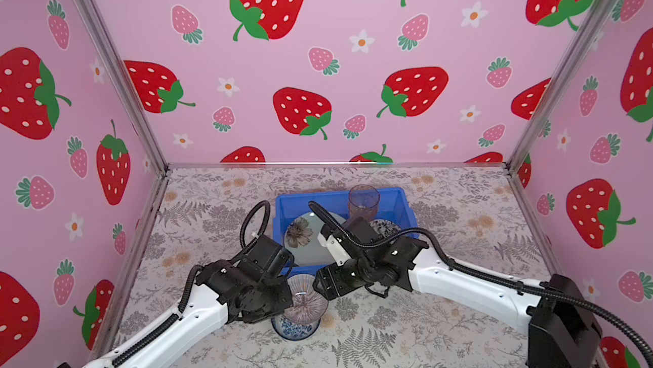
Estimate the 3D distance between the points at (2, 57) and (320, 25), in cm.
65.2
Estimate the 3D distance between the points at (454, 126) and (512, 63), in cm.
23.4
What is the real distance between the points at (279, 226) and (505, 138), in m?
0.795
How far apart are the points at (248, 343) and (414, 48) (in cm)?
85.3
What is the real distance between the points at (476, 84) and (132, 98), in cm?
98.1
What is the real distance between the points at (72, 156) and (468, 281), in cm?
85.3
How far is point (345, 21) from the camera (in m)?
0.922
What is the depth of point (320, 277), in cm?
74.7
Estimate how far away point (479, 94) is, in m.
1.083
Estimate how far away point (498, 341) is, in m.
0.873
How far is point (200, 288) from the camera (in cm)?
53.6
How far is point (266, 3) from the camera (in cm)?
87.5
